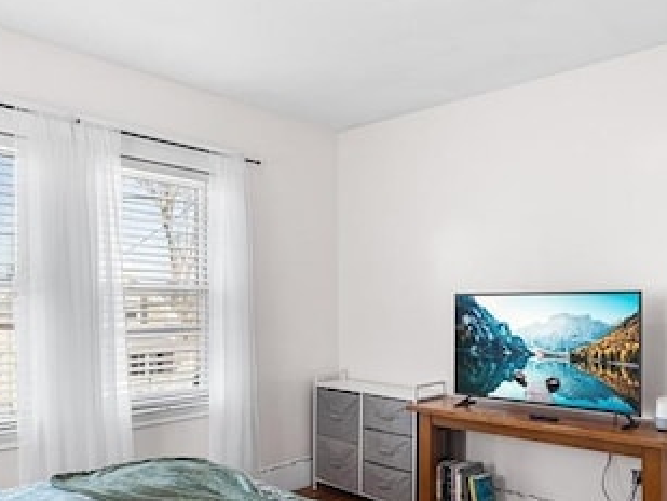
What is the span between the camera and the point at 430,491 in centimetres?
337

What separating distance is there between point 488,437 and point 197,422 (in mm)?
1818

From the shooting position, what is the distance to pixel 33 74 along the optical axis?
3.13 meters

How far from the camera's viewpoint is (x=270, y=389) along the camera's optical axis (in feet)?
13.3

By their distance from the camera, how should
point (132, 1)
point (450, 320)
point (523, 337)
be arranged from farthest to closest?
point (450, 320) → point (523, 337) → point (132, 1)

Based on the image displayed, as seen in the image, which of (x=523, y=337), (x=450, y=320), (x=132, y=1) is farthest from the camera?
(x=450, y=320)

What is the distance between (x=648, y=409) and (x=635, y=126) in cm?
148

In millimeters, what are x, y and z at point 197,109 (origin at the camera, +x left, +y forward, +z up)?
(839, 3814, 858)

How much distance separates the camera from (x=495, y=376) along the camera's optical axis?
131 inches

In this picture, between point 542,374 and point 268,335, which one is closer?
point 542,374

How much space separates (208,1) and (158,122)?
1056mm

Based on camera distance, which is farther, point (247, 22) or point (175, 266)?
point (175, 266)

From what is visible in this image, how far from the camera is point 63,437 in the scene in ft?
9.65

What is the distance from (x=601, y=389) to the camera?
2915 millimetres

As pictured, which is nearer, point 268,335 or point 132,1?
point 132,1

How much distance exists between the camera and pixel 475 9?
109 inches

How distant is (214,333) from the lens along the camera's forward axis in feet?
12.1

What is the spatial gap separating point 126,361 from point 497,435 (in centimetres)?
213

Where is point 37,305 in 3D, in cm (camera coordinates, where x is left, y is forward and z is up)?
(146, 296, -28)

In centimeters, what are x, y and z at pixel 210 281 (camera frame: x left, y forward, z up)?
(77, 374, -21)

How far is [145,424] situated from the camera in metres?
3.39

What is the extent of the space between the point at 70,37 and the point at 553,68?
2567mm

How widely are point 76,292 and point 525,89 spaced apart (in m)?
2.78
